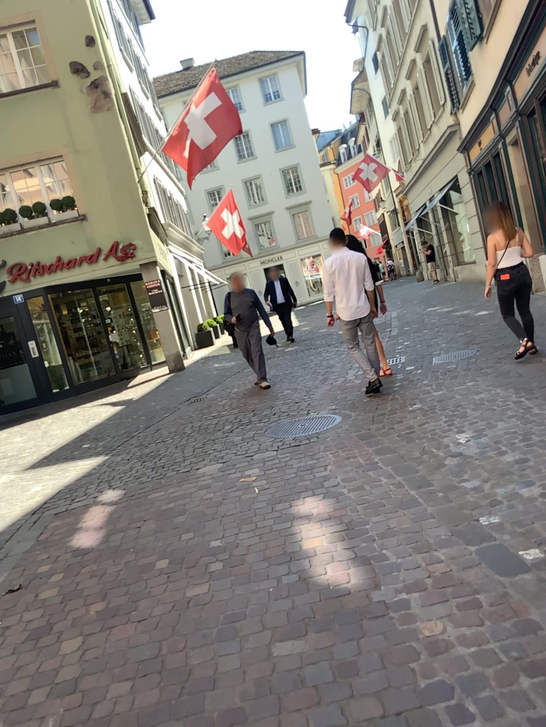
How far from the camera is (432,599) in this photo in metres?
2.36

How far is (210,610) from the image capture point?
2.64 m

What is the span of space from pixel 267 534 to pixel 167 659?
1.08m

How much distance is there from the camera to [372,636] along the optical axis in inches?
86.7

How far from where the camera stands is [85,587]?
126 inches

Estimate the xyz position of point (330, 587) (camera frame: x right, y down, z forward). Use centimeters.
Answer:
(24, 98, 261)

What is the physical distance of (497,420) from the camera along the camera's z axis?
14.4 feet

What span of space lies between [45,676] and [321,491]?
1.90 meters

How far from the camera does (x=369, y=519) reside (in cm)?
323

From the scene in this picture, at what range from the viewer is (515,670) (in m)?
1.89

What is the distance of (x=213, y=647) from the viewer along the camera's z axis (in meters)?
2.35

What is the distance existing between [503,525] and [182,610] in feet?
5.02

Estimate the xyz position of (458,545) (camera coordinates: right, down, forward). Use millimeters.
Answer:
(834, 835, 2742)

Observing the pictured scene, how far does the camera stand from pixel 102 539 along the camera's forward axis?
12.7 feet

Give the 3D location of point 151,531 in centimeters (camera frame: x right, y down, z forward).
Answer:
(-78, 107, 381)
